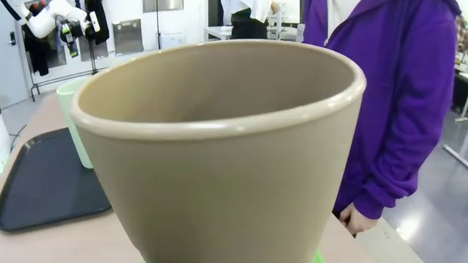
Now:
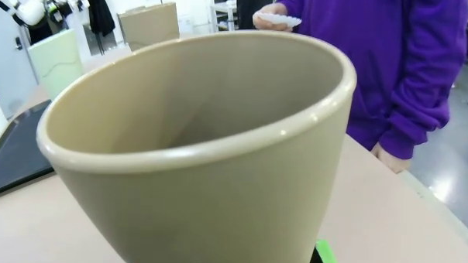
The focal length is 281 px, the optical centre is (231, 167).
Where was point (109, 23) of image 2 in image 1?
[104, 32]
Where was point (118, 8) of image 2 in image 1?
[114, 17]
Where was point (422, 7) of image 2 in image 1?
[410, 97]
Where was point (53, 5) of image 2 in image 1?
[67, 27]
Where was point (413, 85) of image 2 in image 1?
[390, 160]
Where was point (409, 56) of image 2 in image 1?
[391, 135]
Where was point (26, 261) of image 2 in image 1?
out of view
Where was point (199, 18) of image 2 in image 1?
[191, 39]
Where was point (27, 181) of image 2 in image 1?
[56, 220]
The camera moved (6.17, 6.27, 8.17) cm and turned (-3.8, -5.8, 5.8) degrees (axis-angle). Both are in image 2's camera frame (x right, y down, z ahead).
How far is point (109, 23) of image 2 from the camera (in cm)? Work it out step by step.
In image 1: (104, 32)
Lens distortion: too large to triangulate
Depth by eye ~ 318.1 cm
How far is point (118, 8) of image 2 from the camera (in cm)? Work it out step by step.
In image 1: (114, 17)
Lens distortion: too large to triangulate
Depth by eye ~ 335.2 cm
